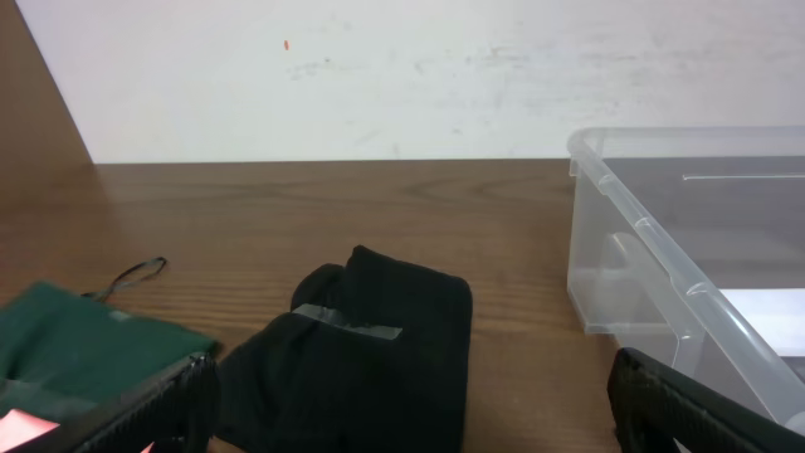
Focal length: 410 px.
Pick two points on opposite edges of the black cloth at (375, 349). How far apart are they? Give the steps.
Real span: about 14.5 cm
Endpoints: (237, 348), (466, 350)
Span in pixels = sqrt((466 - 237)^2 + (350 - 348)^2) = 229 px
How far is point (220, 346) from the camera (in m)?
0.320
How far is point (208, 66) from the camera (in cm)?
57.4
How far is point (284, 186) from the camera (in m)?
0.561
